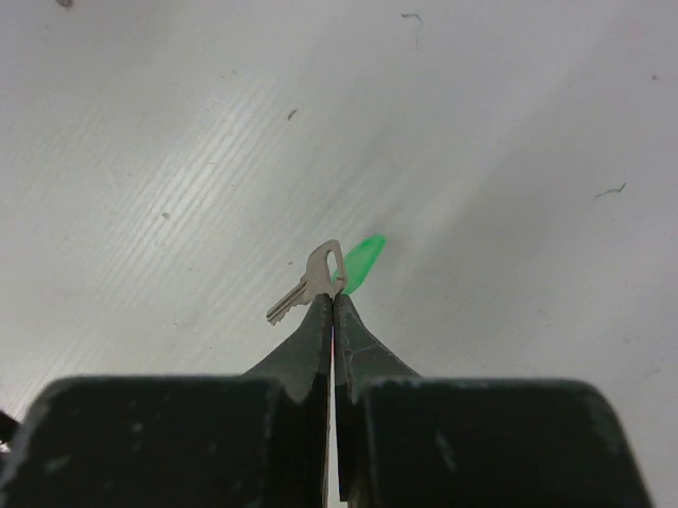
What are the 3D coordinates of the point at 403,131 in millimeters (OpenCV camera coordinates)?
(33, -63, 209)

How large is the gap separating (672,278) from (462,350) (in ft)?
0.394

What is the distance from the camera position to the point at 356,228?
8.53 inches

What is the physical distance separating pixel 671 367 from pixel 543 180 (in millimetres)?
131

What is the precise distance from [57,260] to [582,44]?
0.958ft

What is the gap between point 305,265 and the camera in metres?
0.219

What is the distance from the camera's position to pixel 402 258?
219 mm

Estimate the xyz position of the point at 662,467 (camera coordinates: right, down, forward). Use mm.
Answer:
(189, 124, 240)

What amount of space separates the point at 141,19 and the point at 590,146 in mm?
234

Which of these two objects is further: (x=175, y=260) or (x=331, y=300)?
(x=175, y=260)

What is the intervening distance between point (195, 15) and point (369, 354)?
0.632 feet

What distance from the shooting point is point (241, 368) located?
0.752ft

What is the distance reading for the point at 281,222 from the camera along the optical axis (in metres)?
0.216

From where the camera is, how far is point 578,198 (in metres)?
0.215

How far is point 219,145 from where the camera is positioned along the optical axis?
21.0 centimetres

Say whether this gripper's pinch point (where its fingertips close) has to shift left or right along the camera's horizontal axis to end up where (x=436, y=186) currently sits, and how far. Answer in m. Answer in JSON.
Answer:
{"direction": "right", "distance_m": 0.052}

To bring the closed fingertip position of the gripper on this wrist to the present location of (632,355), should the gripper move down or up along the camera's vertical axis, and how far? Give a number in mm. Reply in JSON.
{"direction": "down", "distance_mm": 39}

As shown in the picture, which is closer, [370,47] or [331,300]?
[331,300]

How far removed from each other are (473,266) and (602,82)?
0.112 m

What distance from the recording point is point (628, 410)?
0.234 m

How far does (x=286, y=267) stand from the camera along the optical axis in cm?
22.0

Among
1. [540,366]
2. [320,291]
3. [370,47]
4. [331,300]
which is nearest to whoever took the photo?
[331,300]

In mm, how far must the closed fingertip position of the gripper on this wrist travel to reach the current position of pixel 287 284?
76

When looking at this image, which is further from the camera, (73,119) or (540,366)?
(540,366)

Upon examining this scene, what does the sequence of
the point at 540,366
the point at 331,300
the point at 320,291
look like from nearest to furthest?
the point at 331,300, the point at 320,291, the point at 540,366

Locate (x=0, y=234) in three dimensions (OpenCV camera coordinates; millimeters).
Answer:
(-179, -11, 217)

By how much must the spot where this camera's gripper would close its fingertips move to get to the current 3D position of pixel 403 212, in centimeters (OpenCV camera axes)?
(3.5, -3.9, 6.6)
